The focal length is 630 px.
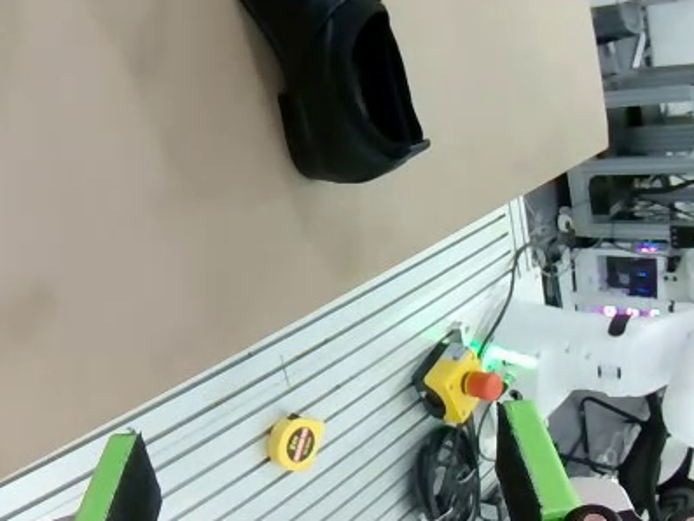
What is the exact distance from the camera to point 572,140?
2.735ft

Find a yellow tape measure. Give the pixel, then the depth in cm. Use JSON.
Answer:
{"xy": [298, 441], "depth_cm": 66.4}

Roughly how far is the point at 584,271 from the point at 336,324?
2.321 meters

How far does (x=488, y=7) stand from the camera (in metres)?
0.674

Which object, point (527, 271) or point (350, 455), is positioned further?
point (527, 271)

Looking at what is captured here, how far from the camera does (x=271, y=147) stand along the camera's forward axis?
471 millimetres

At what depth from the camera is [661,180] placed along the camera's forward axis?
2492 millimetres

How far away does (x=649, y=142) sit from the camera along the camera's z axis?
2577 millimetres

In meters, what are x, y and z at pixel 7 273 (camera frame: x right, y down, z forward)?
(-0.197, 0.008, 0.335)

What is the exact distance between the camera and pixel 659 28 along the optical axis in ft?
11.173

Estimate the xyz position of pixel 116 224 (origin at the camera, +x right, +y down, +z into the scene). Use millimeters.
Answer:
(-146, -23, 385)

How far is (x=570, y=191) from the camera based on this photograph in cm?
258.0

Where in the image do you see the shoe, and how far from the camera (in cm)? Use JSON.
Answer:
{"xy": [320, 18], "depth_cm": 40.0}

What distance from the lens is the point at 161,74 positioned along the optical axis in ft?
1.314

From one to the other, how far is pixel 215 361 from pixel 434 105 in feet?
1.078

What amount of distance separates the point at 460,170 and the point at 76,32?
411 mm

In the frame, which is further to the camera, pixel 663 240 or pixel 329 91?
pixel 663 240

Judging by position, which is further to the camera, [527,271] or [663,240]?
[663,240]

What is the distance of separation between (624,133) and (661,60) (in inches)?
50.93
